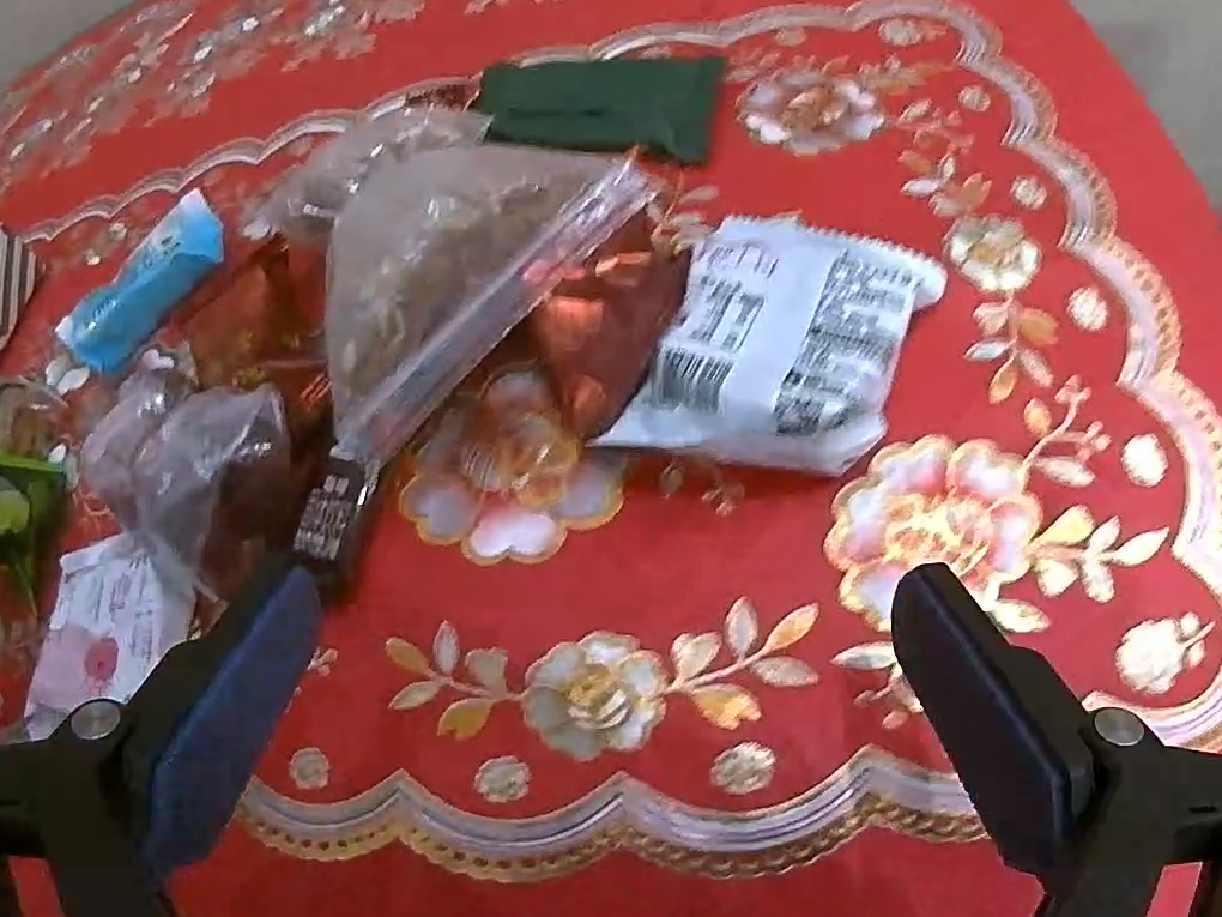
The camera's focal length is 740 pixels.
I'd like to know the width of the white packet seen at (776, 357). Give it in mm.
around 50 mm
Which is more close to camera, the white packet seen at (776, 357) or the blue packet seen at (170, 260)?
the white packet
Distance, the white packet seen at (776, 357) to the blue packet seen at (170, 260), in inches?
around 8.5 in
